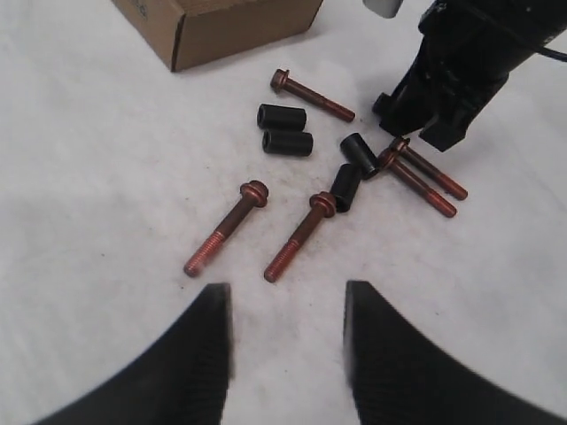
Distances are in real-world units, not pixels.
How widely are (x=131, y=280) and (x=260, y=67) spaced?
201mm

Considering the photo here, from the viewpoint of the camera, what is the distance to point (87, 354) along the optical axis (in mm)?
211

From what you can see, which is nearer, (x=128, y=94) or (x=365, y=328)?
(x=365, y=328)

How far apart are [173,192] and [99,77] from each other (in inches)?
3.88

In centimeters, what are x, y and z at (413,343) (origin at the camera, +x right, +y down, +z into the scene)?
(2.5, 2.9, 8.4)

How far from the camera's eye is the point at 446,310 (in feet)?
0.957

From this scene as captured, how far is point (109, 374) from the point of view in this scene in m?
0.210

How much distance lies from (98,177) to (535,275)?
0.317m

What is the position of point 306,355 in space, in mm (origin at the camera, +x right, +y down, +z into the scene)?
(12, 91, 246)

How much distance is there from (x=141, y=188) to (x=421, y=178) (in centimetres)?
21.4

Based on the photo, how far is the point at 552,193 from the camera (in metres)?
0.395

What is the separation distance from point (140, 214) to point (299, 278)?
103 mm

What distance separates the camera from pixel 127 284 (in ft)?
0.765

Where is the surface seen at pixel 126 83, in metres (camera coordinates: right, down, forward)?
(-0.108, -0.075, 0.301)

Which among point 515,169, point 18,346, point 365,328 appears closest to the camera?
point 365,328

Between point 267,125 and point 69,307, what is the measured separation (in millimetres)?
169

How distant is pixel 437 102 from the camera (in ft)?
0.937

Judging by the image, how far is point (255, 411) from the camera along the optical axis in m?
0.222

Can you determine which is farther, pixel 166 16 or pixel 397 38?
pixel 397 38

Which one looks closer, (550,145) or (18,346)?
(18,346)

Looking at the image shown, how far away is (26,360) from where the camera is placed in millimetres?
201

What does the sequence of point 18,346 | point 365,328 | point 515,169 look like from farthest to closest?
point 515,169
point 18,346
point 365,328

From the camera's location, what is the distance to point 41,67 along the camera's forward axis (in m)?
0.284
